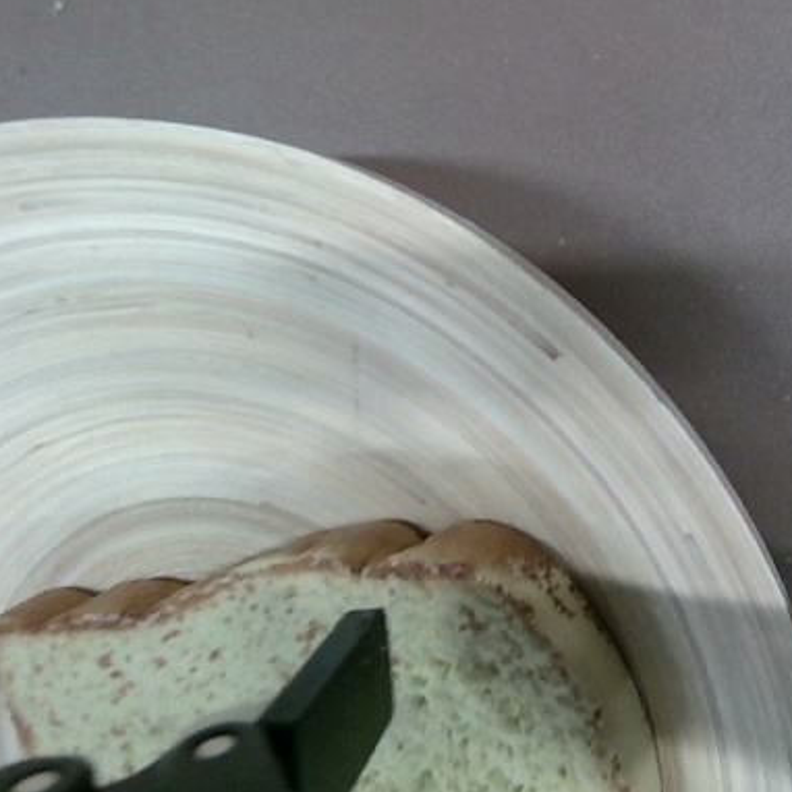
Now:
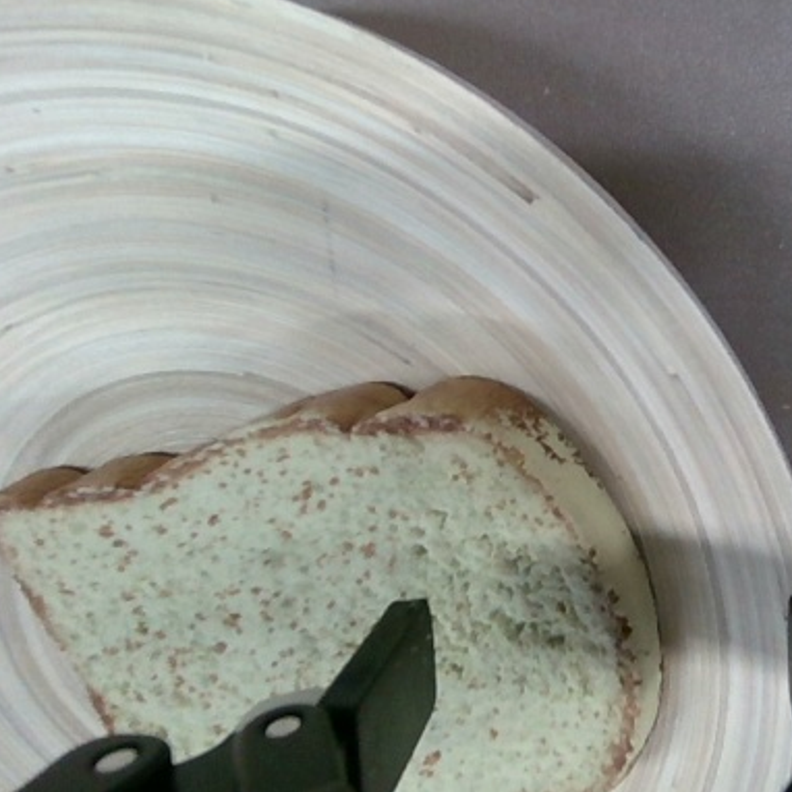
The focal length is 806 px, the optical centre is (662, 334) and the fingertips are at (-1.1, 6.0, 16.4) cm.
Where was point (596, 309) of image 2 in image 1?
[613, 466]
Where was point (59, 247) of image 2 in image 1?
[97, 372]
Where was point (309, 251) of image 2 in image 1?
[336, 389]
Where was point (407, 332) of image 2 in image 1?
[425, 473]
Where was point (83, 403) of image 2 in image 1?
[100, 524]
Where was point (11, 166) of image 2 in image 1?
[64, 297]
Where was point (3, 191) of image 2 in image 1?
[52, 318]
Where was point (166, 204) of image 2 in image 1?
[205, 337]
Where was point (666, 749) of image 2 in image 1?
out of view
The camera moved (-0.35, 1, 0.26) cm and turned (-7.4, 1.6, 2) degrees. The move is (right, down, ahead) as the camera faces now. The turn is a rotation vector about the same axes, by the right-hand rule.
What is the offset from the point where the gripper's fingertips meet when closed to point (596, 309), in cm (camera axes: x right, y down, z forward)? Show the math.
In image 1: (613, 466)
Lens distortion: small
Corrected for the turn = (613, 466) rotated by (7.4, -1.6, -2) degrees = (594, 363)
Shift in y = 363 - 309 = 54 px
Pixels from centre = 363 - 334 = 29 px
Depth = (focal length · move down - pixels from centre · move ahead) / shift = (806 · 1 - 29 · 0.26) / 54 = (806 - 7.54) / 54 = 798.46 / 54 = 14.8 cm
Right of the camera = (x - centre x) · depth / focal length = (596 - 662) · 14.8 / 806 = -1.2 cm
Down from the camera = (y - centre y) · depth / focal length = (309 - 334) · 14.8 / 806 = -0.5 cm
From the fingertips = (right, down, depth) - fingertips = (-1.2, -0.5, 14.8) - (-1.1, 6.0, 16.4) = (-0.1, -6.5, -1.6) cm
Is that point where the fingertips would close? no
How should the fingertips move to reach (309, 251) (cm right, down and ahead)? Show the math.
In image 1: (336, 389)
Lens distortion: small
Corrected for the turn = (336, 389) rotated by (7.4, -1.6, -2) degrees = (310, 297)
Shift in y = 297 - 251 = 46 px
Pixels from centre = 297 - 334 = -37 px
Depth = (focal length · move down - pixels from centre · move ahead) / shift = (806 · 1 - (-37) · 0.26) / 46 = (806 - (-9.62)) / 46 = 815.62 / 46 = 17.7 cm
Right of the camera = (x - centre x) · depth / focal length = (309 - 662) · 17.7 / 806 = -7.8 cm
Down from the camera = (y - centre y) · depth / focal length = (251 - 334) · 17.7 / 806 = -1.8 cm
From the fingertips = (right, down, depth) - fingertips = (-7.8, -1.8, 17.7) - (-1.1, 6.0, 16.4) = (-6.7, -7.8, 1.3) cm
Is that point where the fingertips would close? no
